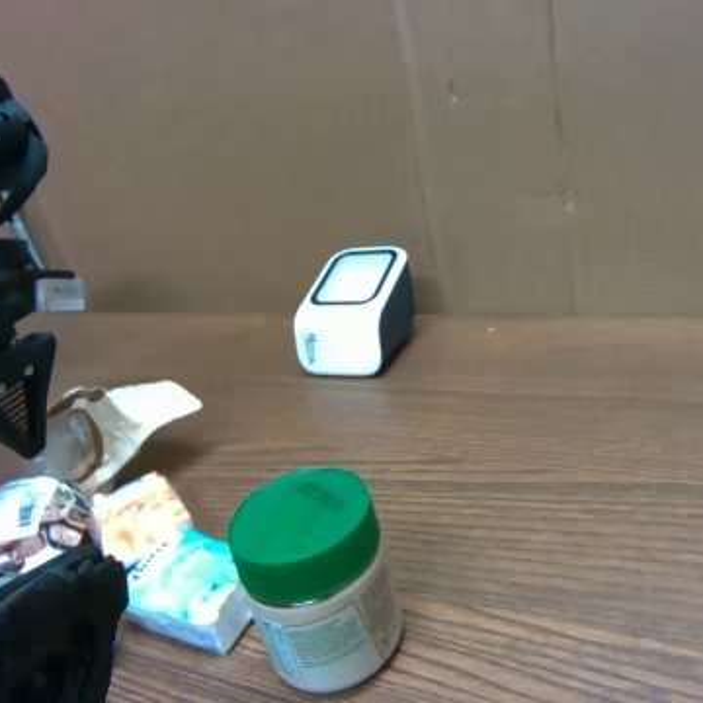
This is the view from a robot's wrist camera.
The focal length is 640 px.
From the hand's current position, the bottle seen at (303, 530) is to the left.
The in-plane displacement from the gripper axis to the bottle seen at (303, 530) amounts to 63 millimetres to the left and 114 millimetres down.
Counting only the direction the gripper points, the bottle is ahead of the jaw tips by 145 millimetres.
